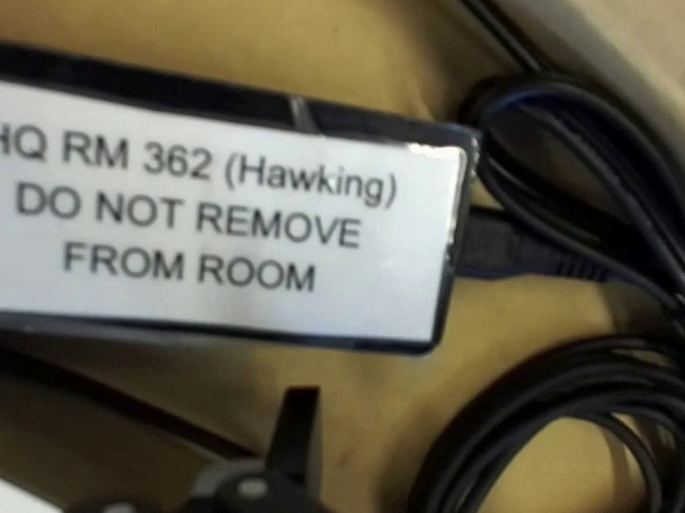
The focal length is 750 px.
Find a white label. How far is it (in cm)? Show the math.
Position in the image: (71, 205)
Edges: (134, 318), (165, 113)
Span in the image = sqrt((165 - 134)^2 + (318 - 113)^2) = 207 px
Real span: about 3.7 cm
Distance from the camera = focal length * real span / span in the image = 750 * 3.7 / 207 = 13.4 cm
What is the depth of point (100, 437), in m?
0.164
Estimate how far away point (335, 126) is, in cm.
13.8
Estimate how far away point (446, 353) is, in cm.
19.3
